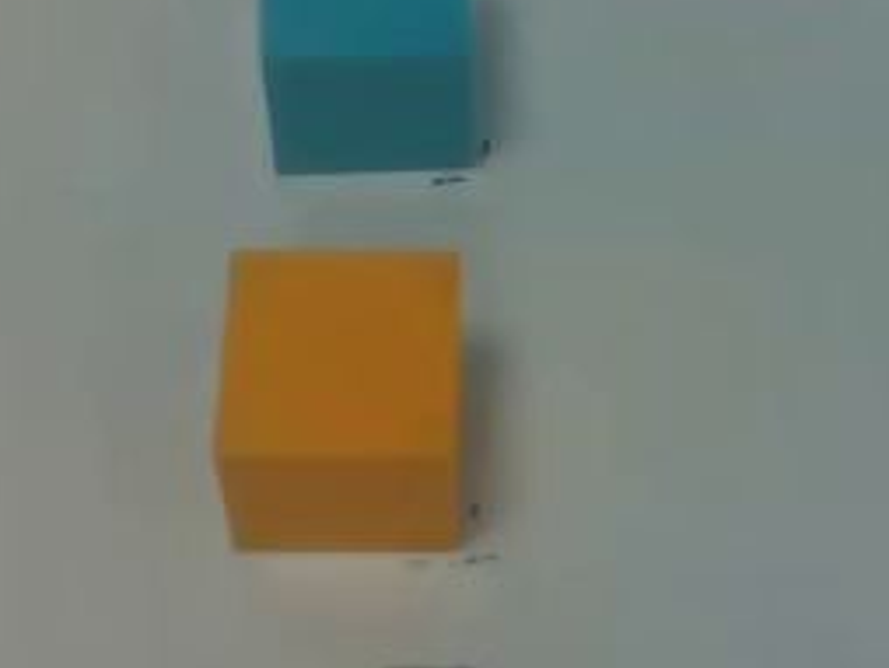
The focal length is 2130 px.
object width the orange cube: 40 millimeters
